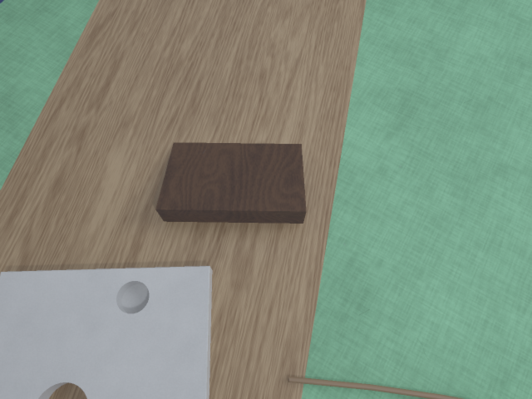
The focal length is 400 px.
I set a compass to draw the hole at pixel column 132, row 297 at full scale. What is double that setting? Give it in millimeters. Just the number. 20
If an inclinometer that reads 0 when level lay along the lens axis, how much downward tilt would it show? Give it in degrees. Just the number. 67
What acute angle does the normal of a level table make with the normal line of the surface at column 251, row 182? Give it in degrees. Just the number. 20
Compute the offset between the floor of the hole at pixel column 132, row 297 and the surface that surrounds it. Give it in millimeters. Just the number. 10
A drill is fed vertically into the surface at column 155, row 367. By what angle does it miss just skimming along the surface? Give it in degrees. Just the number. 90
